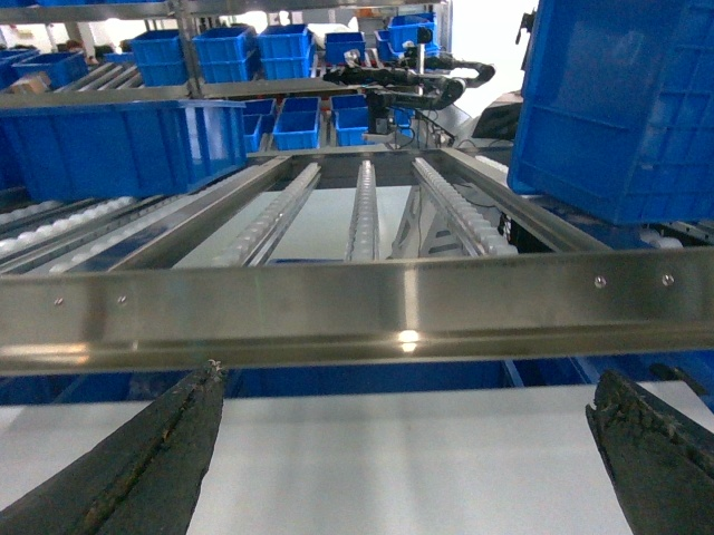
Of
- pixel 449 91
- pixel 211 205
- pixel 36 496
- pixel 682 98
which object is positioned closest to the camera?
pixel 36 496

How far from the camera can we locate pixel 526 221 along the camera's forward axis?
0.533 metres

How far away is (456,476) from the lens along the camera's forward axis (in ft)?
1.251

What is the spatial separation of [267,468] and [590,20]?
0.515 meters

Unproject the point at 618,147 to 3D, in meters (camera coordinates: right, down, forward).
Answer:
(0.233, -0.118, 0.409)

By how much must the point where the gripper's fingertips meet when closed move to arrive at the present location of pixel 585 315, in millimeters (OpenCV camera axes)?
(178, 12, 277)

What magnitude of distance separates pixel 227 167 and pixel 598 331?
865mm

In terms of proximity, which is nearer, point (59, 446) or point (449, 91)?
point (59, 446)

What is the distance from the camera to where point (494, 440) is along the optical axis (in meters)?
0.410

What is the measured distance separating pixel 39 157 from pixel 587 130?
0.895 metres

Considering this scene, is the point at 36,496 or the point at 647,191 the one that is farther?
the point at 647,191

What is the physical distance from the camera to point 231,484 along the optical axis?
38.2 cm

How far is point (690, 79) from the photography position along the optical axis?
36.9 centimetres

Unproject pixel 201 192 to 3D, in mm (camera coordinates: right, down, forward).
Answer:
(-324, -165, 877)

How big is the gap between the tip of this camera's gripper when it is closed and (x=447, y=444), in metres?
0.342

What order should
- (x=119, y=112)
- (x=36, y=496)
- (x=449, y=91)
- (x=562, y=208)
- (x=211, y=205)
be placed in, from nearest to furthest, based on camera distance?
(x=36, y=496), (x=562, y=208), (x=211, y=205), (x=119, y=112), (x=449, y=91)

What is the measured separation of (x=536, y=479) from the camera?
375 millimetres

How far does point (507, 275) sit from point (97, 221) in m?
0.674

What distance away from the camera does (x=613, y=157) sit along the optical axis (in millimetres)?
416

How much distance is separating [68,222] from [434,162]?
2.639 feet

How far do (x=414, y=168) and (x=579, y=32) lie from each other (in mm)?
660

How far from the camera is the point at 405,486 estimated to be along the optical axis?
0.375 m

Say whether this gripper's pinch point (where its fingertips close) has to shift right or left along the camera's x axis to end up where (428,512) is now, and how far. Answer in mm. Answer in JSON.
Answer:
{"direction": "right", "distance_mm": 42}

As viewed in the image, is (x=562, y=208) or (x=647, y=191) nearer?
(x=647, y=191)

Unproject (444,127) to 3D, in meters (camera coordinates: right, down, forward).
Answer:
(0.261, -0.493, 1.478)

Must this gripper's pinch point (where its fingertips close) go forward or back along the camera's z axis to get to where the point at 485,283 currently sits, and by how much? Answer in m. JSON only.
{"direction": "forward", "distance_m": 0.262}

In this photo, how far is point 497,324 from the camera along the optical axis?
37.9 centimetres
